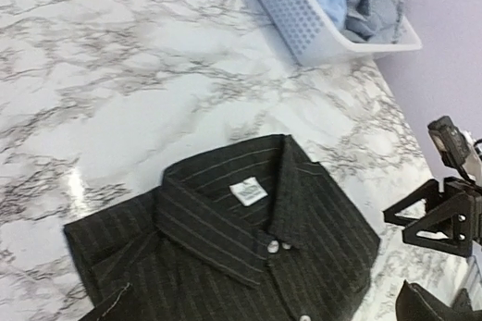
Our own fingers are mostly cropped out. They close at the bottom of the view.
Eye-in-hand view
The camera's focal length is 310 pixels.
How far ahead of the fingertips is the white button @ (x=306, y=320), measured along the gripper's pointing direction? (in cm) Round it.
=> 11cm forward.
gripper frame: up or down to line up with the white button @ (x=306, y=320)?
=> Go down.
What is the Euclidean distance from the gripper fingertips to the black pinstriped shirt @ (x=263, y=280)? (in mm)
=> Distance is 174mm.
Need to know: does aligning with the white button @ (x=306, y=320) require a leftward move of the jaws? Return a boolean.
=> False
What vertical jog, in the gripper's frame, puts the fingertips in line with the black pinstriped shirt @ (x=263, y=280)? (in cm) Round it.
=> Move the gripper 13cm down.
